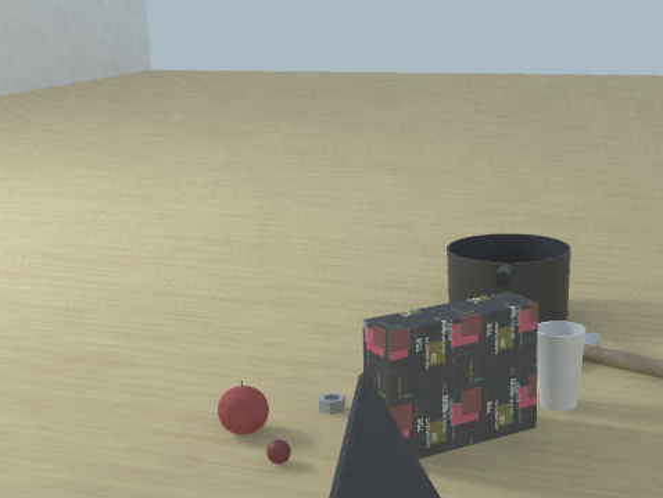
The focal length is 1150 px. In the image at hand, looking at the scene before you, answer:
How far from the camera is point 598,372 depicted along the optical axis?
63.47 inches

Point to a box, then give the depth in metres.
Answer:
[457, 371], 1.351 metres

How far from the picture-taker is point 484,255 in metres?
1.959

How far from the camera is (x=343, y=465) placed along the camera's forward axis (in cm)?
85.4

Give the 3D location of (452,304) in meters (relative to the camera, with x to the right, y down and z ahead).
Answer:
(0.147, 0.067, 1.394)

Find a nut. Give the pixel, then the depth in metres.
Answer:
[332,402], 1.493 metres

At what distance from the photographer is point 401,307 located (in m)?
1.954

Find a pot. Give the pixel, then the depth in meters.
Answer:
(526, 276), 1.771 meters

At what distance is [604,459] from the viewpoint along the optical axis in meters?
1.329

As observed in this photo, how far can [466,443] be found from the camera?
4.525 ft

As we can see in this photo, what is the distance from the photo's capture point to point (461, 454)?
1.360 m

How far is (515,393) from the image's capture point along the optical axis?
1.400 metres

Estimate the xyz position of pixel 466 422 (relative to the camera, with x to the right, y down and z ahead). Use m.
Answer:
(0.162, 0.208, 1.373)
